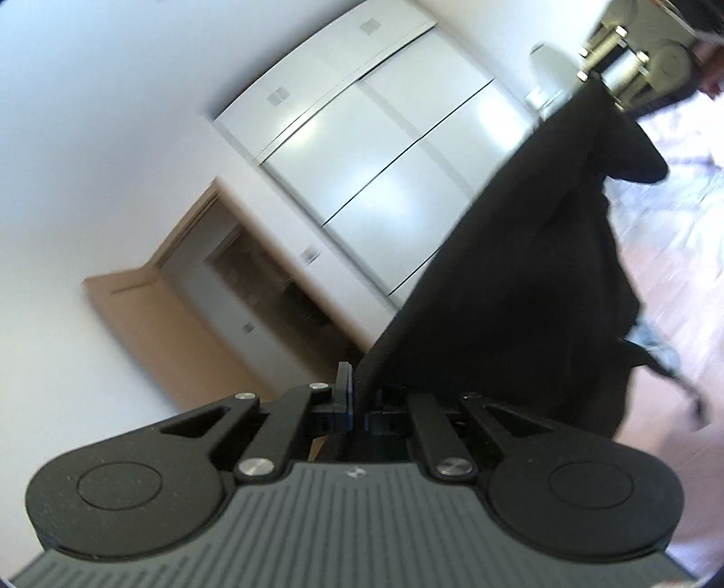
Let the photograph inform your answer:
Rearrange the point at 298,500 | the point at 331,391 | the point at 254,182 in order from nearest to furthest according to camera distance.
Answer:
the point at 298,500 < the point at 331,391 < the point at 254,182

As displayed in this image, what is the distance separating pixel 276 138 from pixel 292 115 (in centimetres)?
23.0

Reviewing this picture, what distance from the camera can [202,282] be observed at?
107.62 inches

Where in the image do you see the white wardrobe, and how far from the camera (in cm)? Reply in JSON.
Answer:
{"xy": [362, 158], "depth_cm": 234.9}

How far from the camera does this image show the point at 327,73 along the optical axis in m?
2.25

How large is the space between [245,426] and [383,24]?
3095 millimetres

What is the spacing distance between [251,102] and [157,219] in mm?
1189

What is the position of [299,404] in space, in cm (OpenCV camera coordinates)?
(-1.6, 3.1, 9.2)

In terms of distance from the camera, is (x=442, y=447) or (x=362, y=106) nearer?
(x=442, y=447)

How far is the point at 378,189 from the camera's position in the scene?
7.795ft

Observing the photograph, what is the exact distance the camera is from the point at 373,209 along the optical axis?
240.1 centimetres

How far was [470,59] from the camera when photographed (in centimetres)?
216.2

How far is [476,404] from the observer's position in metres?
0.09

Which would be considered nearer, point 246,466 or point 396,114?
point 246,466

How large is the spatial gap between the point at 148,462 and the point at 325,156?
2.54m

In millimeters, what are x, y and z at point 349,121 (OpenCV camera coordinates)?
(-48, -1299, 2309)

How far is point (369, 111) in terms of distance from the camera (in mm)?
2291

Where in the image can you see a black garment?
(520, 271)

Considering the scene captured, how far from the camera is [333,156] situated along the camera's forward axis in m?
2.36
